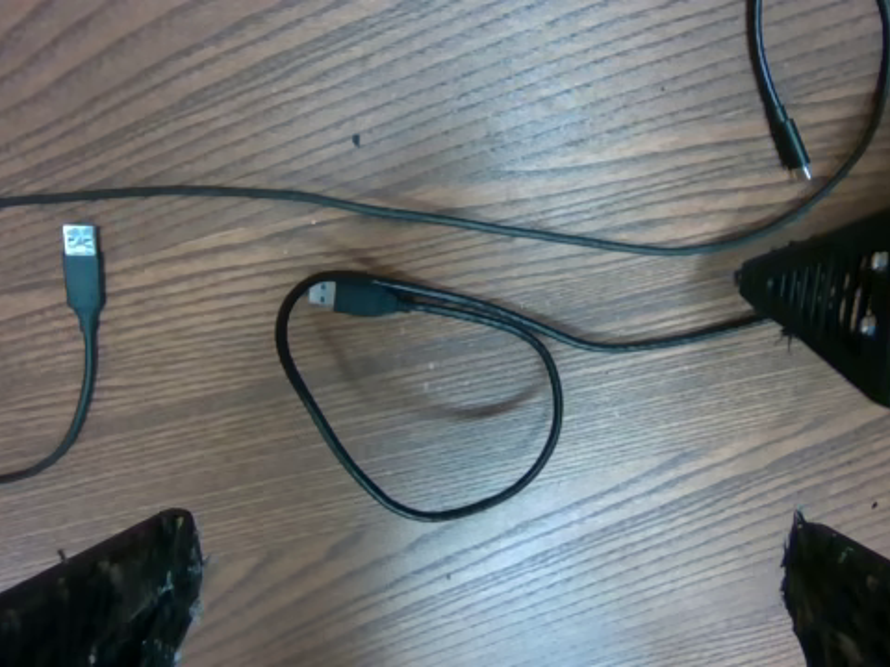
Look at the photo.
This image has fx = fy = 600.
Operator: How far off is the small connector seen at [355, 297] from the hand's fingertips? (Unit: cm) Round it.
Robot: ~20 cm.
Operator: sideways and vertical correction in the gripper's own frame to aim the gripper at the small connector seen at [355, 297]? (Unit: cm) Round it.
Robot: 7 cm to the left, 4 cm down.
